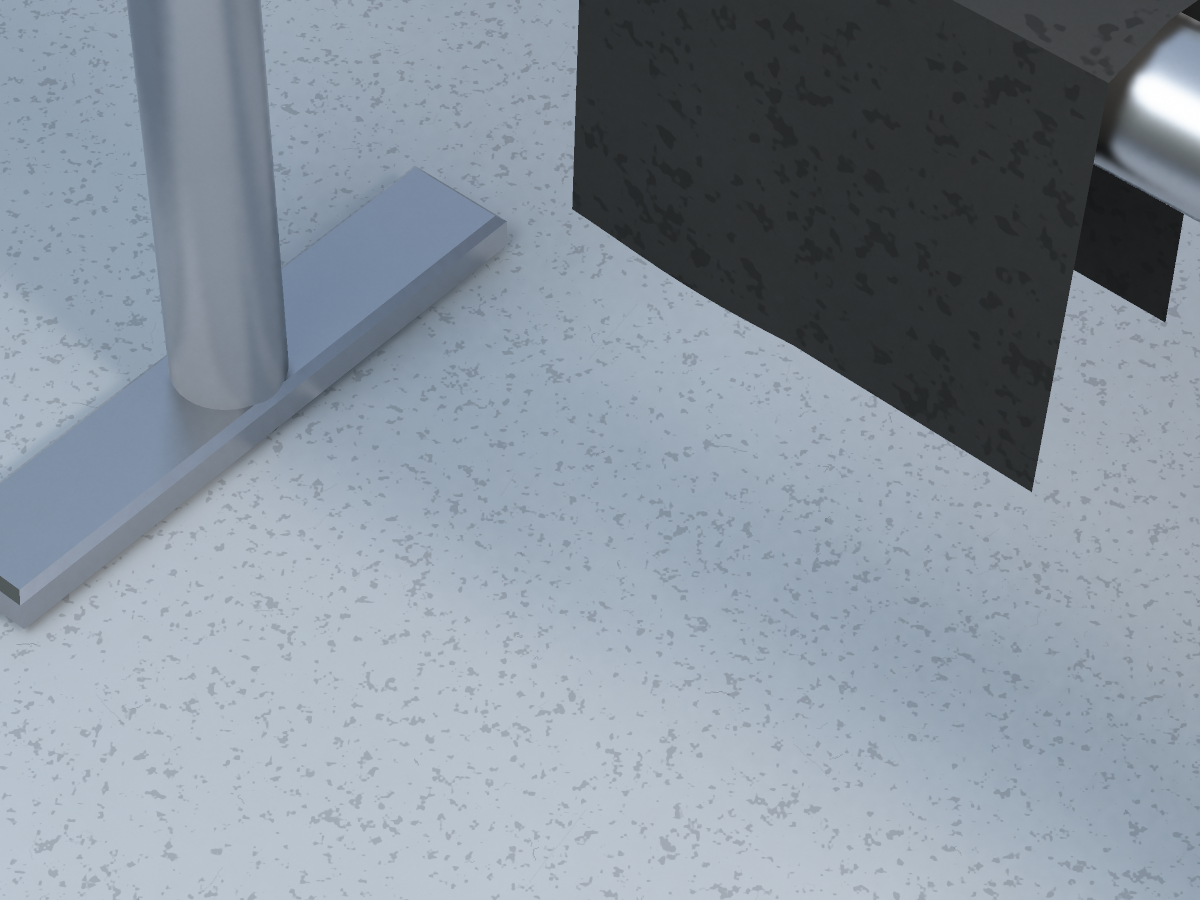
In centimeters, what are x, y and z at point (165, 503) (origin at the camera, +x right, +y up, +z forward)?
(-9.8, -1.2, 78.2)

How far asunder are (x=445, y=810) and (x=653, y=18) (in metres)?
0.208

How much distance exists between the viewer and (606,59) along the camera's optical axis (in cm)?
61.0

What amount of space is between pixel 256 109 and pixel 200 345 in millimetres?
67

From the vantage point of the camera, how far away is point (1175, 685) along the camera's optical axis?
2.489 feet

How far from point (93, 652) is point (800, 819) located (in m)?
0.159

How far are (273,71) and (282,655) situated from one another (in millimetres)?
193

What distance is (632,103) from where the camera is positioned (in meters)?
0.611

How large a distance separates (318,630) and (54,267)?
0.133m

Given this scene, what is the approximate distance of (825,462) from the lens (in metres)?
0.802

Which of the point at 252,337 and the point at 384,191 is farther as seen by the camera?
the point at 384,191

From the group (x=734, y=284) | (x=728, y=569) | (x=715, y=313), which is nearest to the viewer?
(x=734, y=284)

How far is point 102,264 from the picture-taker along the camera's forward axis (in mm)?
842

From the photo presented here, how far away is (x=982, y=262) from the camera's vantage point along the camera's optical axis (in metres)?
0.572

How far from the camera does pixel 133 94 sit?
884mm

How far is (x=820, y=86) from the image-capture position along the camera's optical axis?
57.5 centimetres

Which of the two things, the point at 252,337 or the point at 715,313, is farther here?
the point at 715,313

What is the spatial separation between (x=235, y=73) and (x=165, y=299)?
0.073 meters

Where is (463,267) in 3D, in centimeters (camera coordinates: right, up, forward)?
(-3.3, 4.4, 83.5)

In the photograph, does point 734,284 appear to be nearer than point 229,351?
Yes

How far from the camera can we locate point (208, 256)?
0.758 m

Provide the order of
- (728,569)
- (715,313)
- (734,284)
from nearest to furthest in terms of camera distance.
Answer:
(734,284), (728,569), (715,313)

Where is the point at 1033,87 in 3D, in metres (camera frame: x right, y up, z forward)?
(0.068, 0.056, 0.542)
